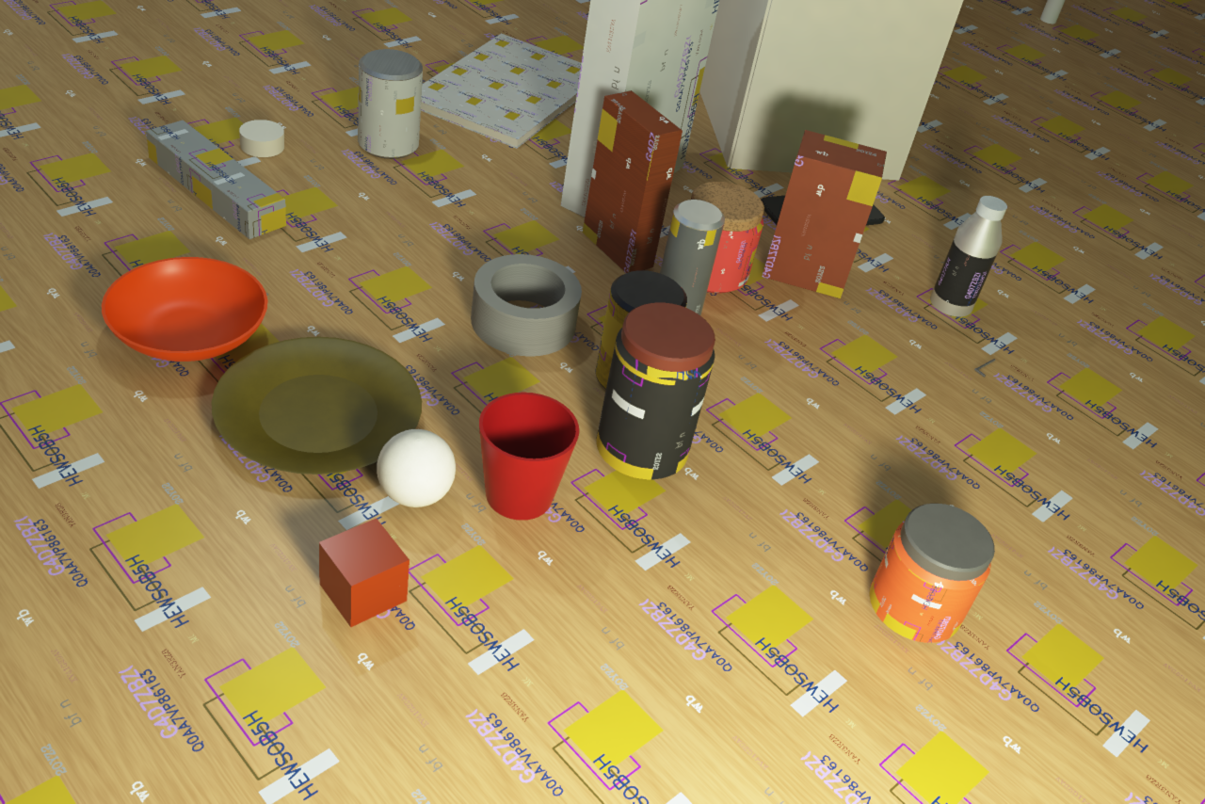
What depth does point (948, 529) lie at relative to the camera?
97.5 centimetres

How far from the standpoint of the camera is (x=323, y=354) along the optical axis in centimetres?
114.8

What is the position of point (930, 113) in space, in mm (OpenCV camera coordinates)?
(484, -426, 1766)

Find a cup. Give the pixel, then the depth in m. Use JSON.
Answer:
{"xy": [525, 438], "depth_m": 1.062}

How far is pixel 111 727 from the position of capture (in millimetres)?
839

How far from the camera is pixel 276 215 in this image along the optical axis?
1.296 meters

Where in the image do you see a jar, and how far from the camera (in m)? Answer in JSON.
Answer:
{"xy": [932, 572], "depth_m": 0.952}

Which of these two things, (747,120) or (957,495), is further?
(747,120)

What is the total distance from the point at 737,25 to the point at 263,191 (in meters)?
0.642

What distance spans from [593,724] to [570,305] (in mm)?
457

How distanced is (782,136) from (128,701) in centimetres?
104.5

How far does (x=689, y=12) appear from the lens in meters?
1.340

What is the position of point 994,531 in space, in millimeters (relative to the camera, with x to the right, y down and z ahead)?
(367, 121, 1120)

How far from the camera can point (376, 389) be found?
113.0 centimetres

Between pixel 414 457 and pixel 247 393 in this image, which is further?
pixel 247 393

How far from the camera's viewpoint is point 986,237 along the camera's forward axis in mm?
1312

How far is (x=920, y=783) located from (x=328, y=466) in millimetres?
547

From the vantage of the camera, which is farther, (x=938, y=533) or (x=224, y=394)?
(x=224, y=394)

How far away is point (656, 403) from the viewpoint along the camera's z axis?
103.3 centimetres
